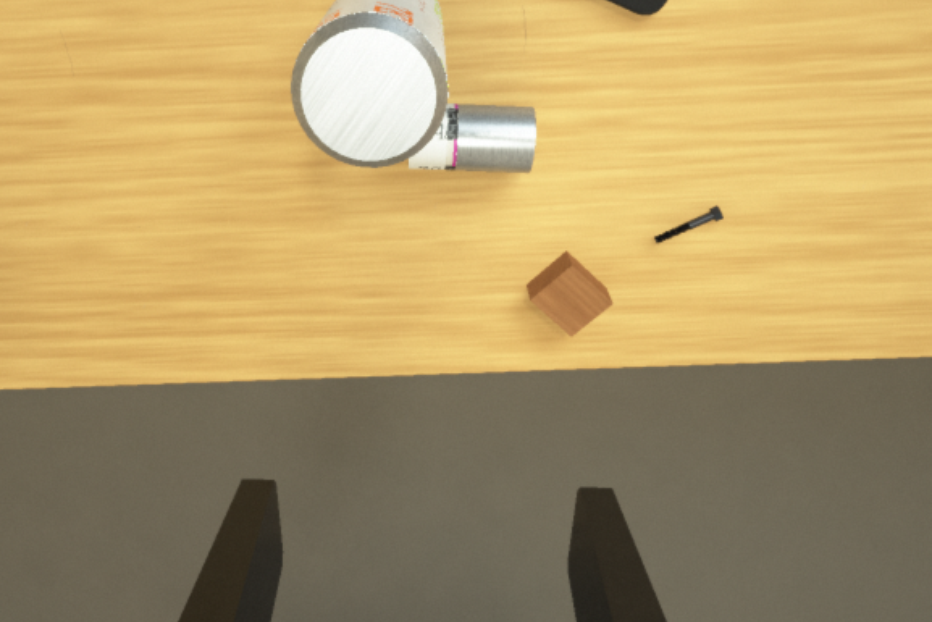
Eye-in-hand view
To aim the arm at the can at <373, 71>, jog it 19 mm left and 27 mm up.
With respect to the fingers, point <506, 68> is located on the right.
To line up with the bolt at <692, 223>, the gripper must shift right.
To reach the block at <569, 294>, the hand has to go right.
The left/right displacement of the battery at <482, 139> relative to the tool tip is 24 mm right.
Centering the tool tip on point <243, 91> calls for a sideways translation of 97 mm left.
